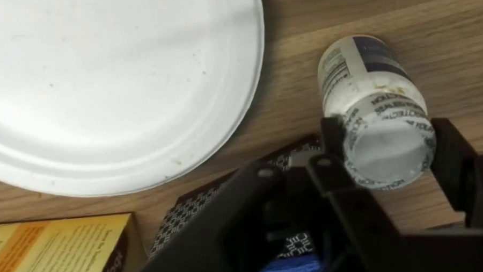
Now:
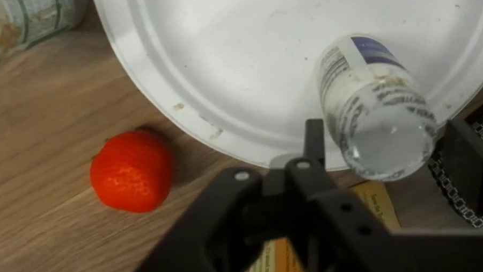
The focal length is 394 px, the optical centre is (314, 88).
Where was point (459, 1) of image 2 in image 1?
[204, 70]
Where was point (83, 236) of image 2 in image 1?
out of view
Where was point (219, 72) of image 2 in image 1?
out of view
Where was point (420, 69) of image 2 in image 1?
[165, 121]
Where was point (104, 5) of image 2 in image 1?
out of view
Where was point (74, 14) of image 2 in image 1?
out of view
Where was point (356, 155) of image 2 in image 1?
moved
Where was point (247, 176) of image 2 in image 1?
on the gripper
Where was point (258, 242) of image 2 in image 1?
on the gripper
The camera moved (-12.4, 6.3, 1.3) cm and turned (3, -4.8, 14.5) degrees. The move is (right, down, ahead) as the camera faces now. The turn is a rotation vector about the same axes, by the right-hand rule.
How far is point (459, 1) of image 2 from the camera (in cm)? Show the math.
Same point in image 1: (204, 70)
Lens distortion: small
Without the rotation = (204, 70) rotated by (-3, 4.8, -14.5) degrees = (240, 114)
Parallax in x = 240 - 459 = -219 px
Pixels from centre = 240 - 314 = -74 px
Depth = (focal length * move right - pixels from centre * move ahead) / parallax = (394 * (-12.4) - (-74) * 1.3) / (-219) = (-4885.6 - (-96.2)) / (-219) = -4789.4 / (-219) = 21.9 cm
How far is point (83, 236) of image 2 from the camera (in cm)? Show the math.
Same point in image 1: out of view, so can't triangulate
Depth ≈ 26.8 cm
